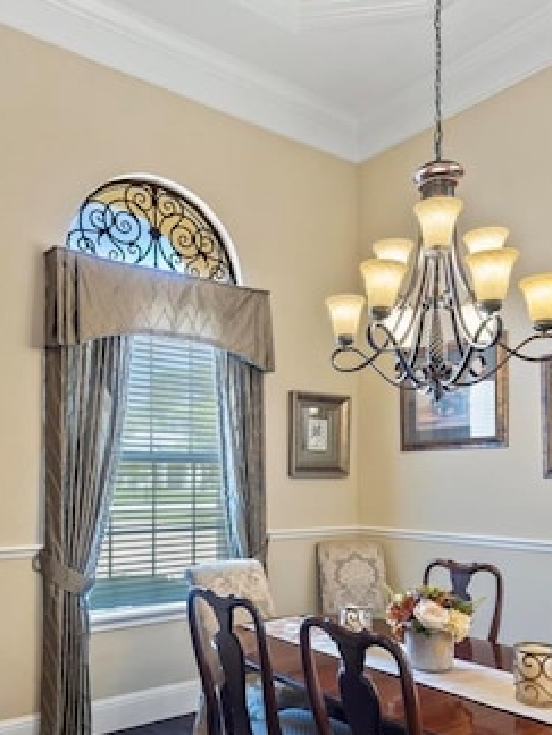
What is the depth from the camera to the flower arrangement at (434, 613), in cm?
224.4
